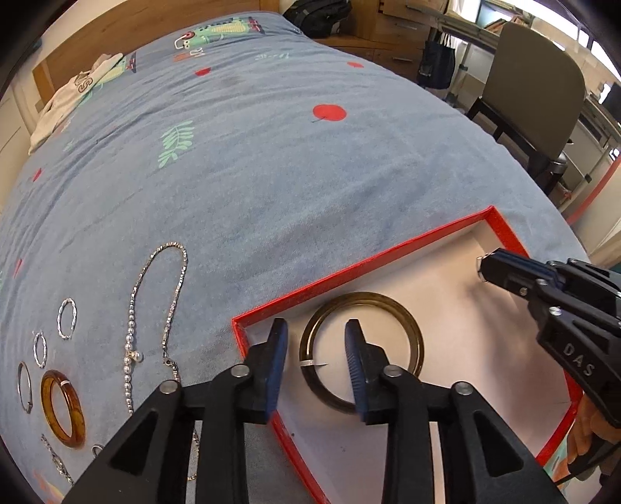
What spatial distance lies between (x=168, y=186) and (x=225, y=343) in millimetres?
168

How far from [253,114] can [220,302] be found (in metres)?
0.250

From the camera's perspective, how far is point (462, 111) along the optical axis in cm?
122.5

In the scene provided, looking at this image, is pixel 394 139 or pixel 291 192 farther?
pixel 394 139

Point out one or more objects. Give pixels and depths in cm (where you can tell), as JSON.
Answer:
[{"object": "red-rimmed box", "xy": [349, 271], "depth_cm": 12.4}, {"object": "amber bangle", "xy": [64, 406]}, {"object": "chair", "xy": [535, 78]}, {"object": "dark brown bangle", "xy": [411, 330]}]

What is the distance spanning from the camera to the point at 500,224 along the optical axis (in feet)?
0.480

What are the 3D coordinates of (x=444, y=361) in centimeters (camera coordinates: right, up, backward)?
(8.7, -6.6, -13.5)

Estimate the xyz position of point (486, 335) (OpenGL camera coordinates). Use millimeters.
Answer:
(129, -54, -142)

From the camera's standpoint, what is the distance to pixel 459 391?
0.200 feet

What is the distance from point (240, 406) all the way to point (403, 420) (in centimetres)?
4.8

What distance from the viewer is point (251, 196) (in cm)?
19.1

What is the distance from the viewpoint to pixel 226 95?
0.292 m

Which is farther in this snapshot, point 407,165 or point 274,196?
point 407,165

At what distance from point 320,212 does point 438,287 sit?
4.20 inches

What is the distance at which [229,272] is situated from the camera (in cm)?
15.7

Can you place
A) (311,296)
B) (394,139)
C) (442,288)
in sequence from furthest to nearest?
(394,139), (442,288), (311,296)

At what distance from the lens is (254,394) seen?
6.8 centimetres

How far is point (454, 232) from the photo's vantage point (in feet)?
0.496
